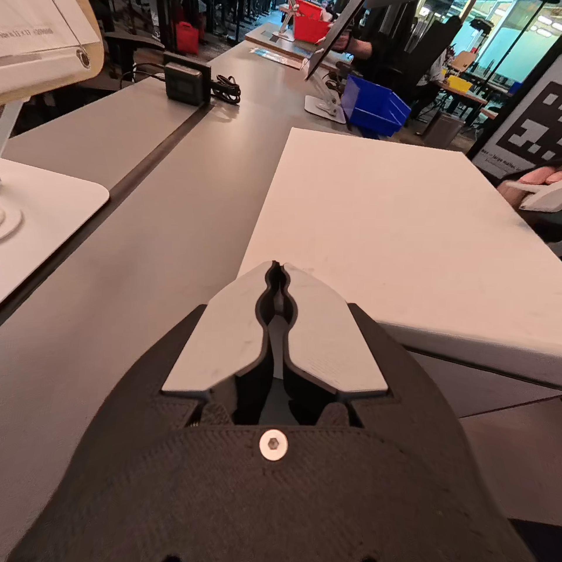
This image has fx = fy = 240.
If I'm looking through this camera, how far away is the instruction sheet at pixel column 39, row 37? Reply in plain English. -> That's 18 cm.
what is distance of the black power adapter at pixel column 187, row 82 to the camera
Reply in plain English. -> Depth: 52 cm.
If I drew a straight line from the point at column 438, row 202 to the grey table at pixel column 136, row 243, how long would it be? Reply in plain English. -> 32 cm or so.
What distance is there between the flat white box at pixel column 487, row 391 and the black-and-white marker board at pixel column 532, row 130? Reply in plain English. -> My estimate is 86 cm.
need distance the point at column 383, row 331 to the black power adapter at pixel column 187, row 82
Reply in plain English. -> Around 68 cm.
